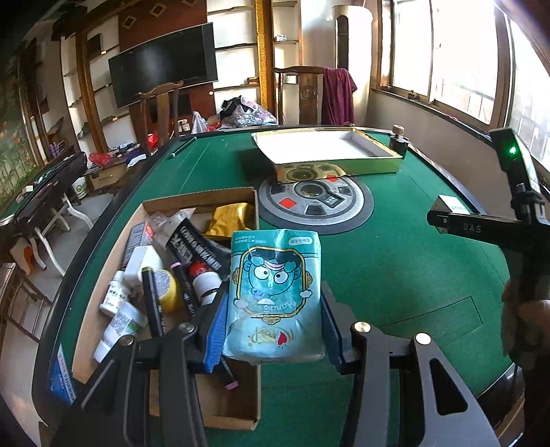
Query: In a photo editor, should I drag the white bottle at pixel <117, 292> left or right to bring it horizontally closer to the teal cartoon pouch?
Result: right
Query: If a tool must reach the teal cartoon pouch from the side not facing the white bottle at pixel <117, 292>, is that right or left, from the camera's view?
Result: right
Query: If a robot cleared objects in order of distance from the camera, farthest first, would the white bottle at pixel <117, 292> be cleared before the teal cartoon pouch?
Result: yes
